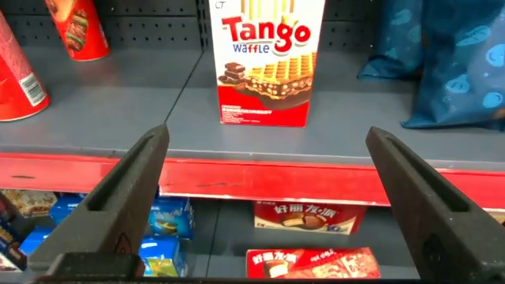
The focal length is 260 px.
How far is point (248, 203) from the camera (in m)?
0.761
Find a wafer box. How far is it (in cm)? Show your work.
Location: (267, 63)
Opposite edges: (215, 63), (316, 63)
Span in the image = 316 - 215 = 101 px
True span ~ 10.9 cm
Depth = focal length * true span / span in the image = 260 * 10.9 / 101 = 28.1 cm
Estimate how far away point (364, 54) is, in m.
0.492
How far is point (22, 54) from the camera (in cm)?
31.1
